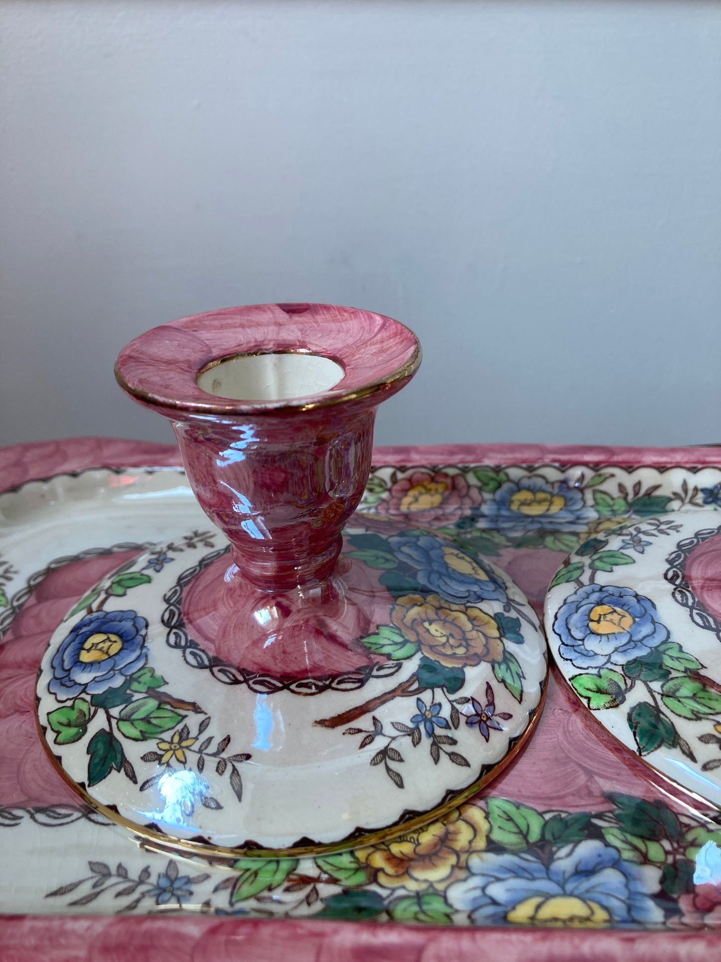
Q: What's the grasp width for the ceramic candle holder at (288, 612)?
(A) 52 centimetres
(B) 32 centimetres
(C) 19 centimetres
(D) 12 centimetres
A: D
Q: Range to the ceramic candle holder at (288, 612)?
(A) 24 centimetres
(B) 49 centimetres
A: A
